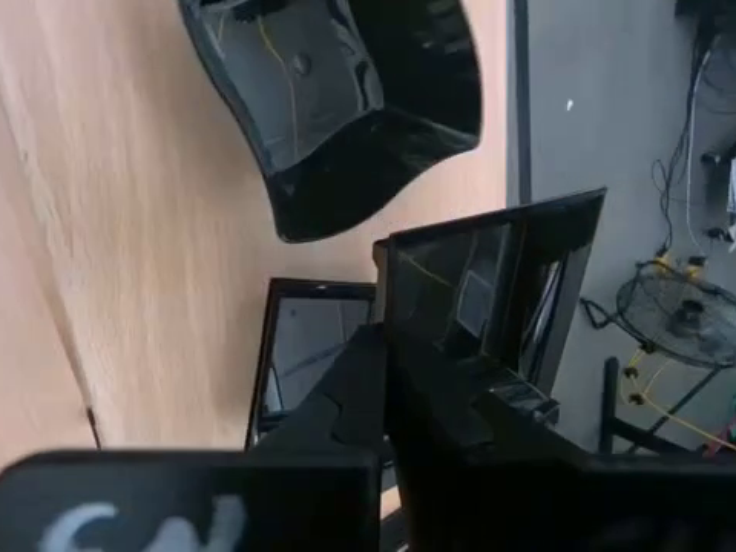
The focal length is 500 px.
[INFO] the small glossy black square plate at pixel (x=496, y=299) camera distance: 0.13 m
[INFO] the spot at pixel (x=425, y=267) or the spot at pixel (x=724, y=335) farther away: the spot at pixel (x=724, y=335)
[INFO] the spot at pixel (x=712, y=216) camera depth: 3.01 m
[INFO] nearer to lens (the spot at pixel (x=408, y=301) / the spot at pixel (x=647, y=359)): the spot at pixel (x=408, y=301)
